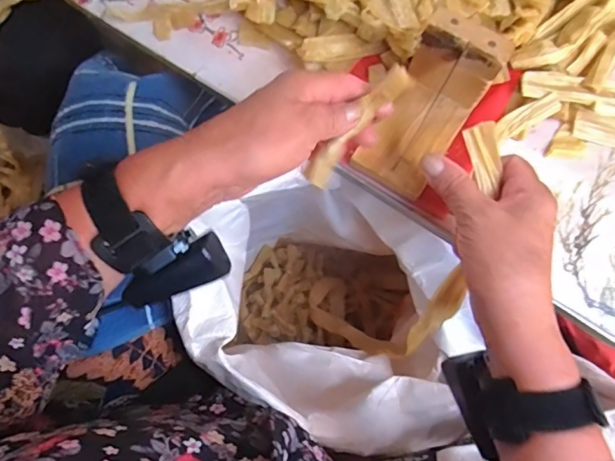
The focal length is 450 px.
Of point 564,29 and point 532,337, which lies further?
point 564,29

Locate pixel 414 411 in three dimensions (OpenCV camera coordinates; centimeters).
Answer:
(11.3, 19.0, 47.8)

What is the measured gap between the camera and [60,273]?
252mm

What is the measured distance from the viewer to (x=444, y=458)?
1.269 feet

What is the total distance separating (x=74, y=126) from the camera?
0.39 metres

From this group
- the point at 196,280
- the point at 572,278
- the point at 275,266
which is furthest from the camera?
the point at 275,266

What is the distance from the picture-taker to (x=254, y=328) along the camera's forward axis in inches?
27.69

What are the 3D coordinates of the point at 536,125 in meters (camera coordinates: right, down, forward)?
(0.194, -0.089, 0.384)

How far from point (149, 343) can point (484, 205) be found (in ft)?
1.01

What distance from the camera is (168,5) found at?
42.1 centimetres

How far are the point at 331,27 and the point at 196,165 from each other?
0.709ft

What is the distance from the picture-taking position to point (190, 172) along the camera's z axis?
0.25 metres

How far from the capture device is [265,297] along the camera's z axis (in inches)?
28.30

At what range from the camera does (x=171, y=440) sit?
9.99 inches

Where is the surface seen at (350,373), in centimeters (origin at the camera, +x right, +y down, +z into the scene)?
(5.3, 17.7, 56.1)

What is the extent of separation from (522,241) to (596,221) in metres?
0.15

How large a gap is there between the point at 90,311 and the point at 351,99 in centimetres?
21.4

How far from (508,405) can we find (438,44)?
0.796ft

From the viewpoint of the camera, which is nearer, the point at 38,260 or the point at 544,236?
the point at 38,260

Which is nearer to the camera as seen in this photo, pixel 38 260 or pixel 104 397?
pixel 38 260

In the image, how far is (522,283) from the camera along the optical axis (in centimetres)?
26.0

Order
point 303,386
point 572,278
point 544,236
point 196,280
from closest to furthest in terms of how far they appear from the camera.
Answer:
point 544,236, point 196,280, point 572,278, point 303,386

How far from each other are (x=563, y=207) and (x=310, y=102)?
0.767 feet
